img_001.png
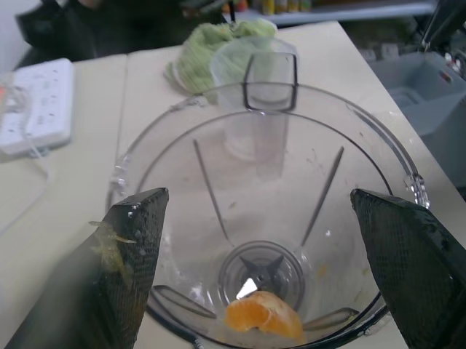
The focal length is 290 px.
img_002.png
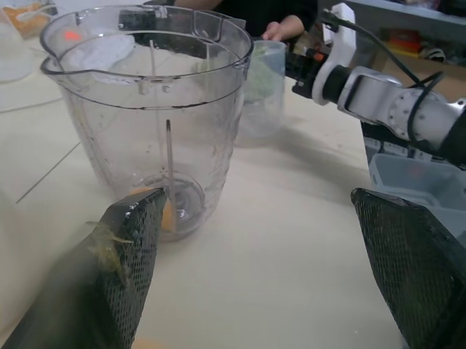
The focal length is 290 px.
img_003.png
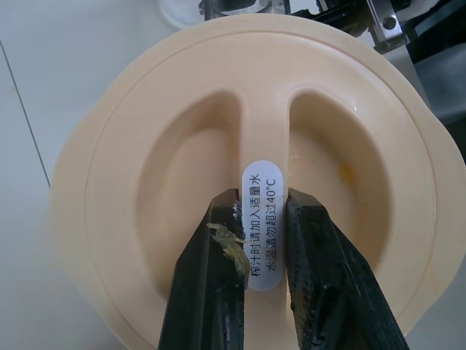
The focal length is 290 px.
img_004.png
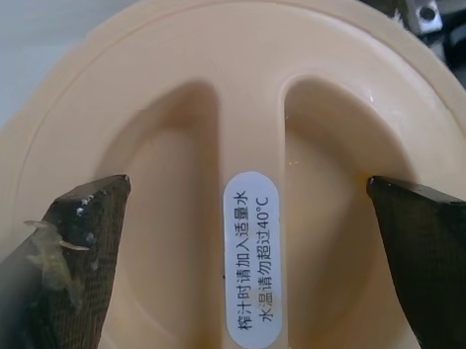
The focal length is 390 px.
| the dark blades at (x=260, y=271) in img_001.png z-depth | 26 cm. |
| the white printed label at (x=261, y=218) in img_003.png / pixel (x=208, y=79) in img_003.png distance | 5 cm. |
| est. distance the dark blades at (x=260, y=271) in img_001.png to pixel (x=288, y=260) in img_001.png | 3 cm. |
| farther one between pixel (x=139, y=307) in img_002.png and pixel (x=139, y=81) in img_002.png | Pixel (x=139, y=81) in img_002.png. |
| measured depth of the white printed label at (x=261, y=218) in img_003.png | 9 cm. |
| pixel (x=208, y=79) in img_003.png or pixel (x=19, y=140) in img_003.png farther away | Pixel (x=19, y=140) in img_003.png. |
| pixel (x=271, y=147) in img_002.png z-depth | 41 cm. |
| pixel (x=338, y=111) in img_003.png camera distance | 10 cm. |
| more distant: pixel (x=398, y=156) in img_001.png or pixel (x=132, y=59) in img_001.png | Pixel (x=132, y=59) in img_001.png. |
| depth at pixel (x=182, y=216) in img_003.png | 11 cm. |
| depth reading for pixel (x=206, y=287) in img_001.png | 26 cm. |
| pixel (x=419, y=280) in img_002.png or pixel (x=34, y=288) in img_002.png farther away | Pixel (x=34, y=288) in img_002.png. |
